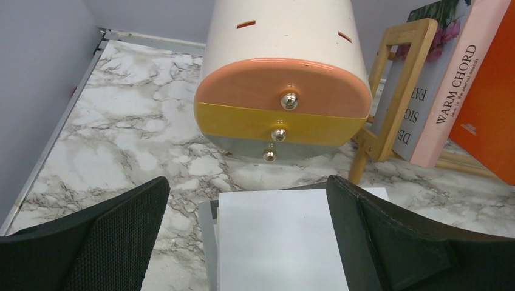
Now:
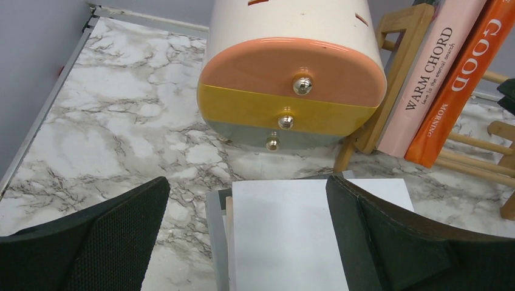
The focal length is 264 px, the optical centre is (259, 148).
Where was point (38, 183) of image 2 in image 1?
[52, 196]
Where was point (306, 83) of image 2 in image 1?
[292, 98]
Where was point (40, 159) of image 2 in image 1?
[54, 173]
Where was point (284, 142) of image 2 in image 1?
[281, 153]
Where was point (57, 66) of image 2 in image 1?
[71, 87]
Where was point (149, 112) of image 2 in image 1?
[153, 127]
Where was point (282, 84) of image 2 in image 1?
[271, 100]
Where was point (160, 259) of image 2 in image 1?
[163, 268]
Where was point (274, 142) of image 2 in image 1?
[271, 154]
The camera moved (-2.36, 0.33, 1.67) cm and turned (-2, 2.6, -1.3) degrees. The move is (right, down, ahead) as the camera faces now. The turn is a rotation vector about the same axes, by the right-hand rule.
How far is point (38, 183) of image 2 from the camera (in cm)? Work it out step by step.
In image 1: (52, 196)
Lens distortion: small
With the camera's turn undone = (52, 196) rotated by (2, -2.6, 1.3) degrees = (32, 183)
Disparity in x = 32 − 38 = -6 px, too small to triangulate
Depth by eye ≈ 39.0 cm
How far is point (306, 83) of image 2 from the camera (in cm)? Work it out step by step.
In image 1: (292, 98)
Lens distortion: small
With the camera's turn undone = (292, 98) rotated by (2, -2.6, 1.3) degrees = (281, 89)
Disparity in x = 281 − 306 = -25 px
Pixels from centre = 281 − 259 = 22 px
Depth = (focal length × move right − pixels from centre × move ahead) / disparity = (264 × (-2.36) − 22 × 1.67) / (-25) = (-623.04 − 36.74) / (-25) = -659.78 / (-25) = 26.4 cm
